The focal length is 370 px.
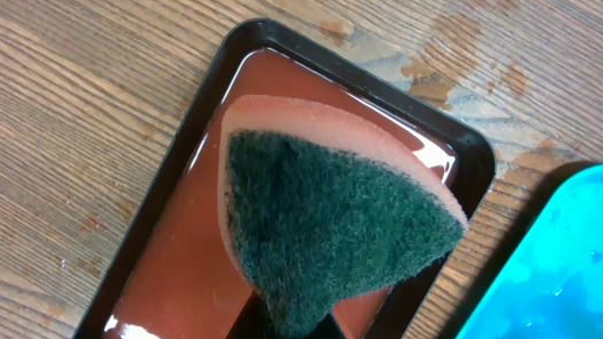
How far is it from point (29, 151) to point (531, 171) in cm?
36.8

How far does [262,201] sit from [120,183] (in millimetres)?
230

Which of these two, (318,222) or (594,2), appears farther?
(594,2)

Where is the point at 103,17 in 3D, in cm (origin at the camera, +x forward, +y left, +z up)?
(25.9, 14.2, 10.9)

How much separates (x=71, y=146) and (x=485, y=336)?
0.336 meters

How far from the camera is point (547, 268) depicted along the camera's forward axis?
27.8 centimetres

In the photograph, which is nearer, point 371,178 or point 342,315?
point 371,178

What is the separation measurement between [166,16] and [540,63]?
271mm

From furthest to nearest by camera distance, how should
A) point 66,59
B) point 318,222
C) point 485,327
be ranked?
point 485,327 → point 66,59 → point 318,222

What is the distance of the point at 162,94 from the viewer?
26.3cm

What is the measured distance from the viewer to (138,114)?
0.861 ft

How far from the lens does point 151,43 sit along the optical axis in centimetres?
26.1

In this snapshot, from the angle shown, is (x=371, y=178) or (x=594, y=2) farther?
(x=594, y=2)

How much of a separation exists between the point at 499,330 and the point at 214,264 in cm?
21.7

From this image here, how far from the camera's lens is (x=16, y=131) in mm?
259

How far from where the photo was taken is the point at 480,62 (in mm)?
272

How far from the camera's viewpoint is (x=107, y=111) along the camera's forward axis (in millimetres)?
261

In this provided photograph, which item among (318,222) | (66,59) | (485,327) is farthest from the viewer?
(485,327)

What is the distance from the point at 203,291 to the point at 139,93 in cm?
15.1

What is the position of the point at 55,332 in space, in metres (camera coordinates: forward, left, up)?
(0.267, 0.185, -0.123)

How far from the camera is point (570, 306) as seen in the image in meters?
0.280

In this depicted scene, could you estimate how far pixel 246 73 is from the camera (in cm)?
25.9

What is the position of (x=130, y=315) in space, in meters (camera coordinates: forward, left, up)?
(0.264, 0.125, -0.107)
